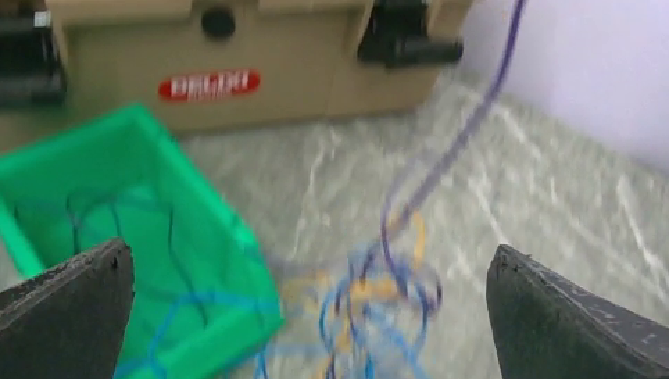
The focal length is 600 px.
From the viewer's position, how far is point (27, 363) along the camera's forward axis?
97mm

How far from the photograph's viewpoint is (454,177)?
538 millimetres

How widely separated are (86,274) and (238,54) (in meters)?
0.345

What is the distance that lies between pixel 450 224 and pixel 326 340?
15.3 centimetres

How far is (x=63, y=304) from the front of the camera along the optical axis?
110 mm

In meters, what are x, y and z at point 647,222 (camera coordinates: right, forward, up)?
(0.284, 0.542, -0.030)

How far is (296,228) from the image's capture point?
47.6 cm

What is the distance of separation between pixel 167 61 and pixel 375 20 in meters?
0.152

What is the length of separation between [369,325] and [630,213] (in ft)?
0.922

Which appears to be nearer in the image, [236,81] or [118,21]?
[118,21]

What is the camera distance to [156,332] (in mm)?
402

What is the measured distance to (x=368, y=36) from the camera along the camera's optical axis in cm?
43.4

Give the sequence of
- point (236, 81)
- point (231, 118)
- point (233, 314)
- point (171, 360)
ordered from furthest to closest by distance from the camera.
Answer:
point (231, 118) → point (236, 81) → point (233, 314) → point (171, 360)

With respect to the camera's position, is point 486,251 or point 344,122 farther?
point 344,122

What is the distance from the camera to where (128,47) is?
0.402m

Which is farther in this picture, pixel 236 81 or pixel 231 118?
pixel 231 118

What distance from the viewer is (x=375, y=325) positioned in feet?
1.426

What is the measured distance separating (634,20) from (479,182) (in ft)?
0.714

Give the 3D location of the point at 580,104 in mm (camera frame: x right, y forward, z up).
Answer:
(264, 640, 91)

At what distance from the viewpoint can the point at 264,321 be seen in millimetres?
382

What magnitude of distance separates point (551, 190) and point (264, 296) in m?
0.302

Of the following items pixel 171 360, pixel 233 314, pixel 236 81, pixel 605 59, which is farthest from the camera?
pixel 605 59

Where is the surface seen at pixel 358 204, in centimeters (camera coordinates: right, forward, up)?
(2.0, 50.1, -1.3)
